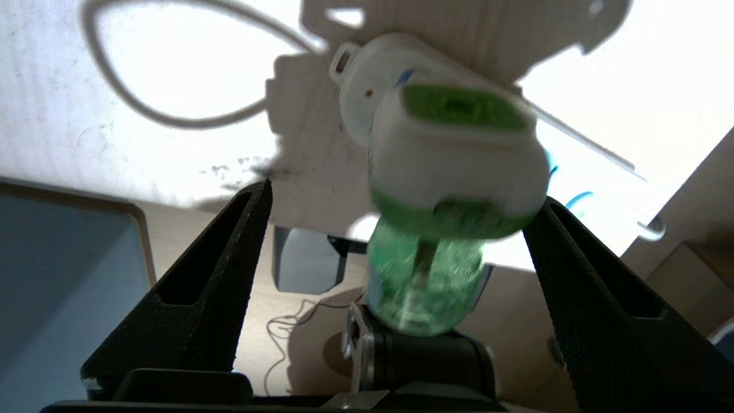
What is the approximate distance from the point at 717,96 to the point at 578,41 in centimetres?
8.8

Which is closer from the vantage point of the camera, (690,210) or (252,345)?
(690,210)

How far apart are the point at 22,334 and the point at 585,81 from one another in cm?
91.8

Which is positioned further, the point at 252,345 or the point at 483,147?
the point at 252,345

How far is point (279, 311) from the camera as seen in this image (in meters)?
1.21

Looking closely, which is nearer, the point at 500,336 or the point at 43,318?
the point at 43,318

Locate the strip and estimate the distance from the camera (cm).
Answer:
(373, 80), 16.2 cm

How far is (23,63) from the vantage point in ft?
0.59

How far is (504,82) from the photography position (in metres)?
0.19

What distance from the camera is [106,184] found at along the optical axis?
225mm

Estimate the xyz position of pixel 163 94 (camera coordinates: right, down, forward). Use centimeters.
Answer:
(-10.4, -6.0, 19.1)

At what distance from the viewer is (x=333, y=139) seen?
0.675ft

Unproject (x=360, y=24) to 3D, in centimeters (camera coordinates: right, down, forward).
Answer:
(-0.3, -8.7, 17.2)

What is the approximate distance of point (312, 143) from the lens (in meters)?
0.21

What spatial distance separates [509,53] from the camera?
0.18m

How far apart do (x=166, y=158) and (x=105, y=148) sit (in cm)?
3.3

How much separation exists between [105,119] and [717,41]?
0.31 metres

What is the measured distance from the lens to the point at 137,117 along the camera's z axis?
198mm
